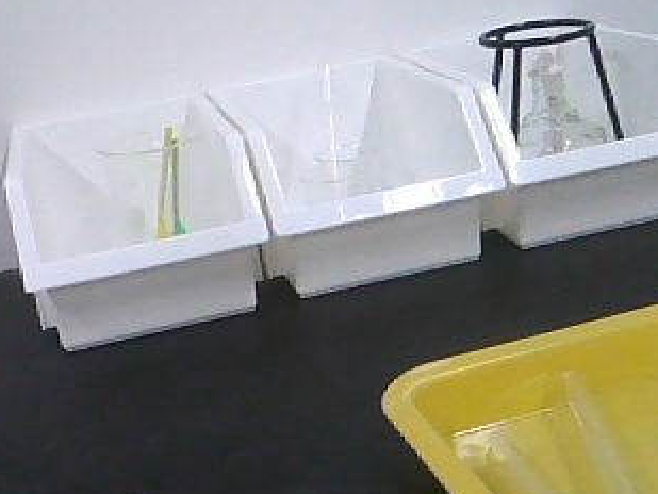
How far away from the viewer does point (x=369, y=90) sit? Answer: roughly 87.8 centimeters
Which is further off, point (x=152, y=126) or point (x=290, y=316)? Answer: point (x=152, y=126)
How far does the camera sit from point (x=578, y=71)? Answer: roughly 80.1 centimeters
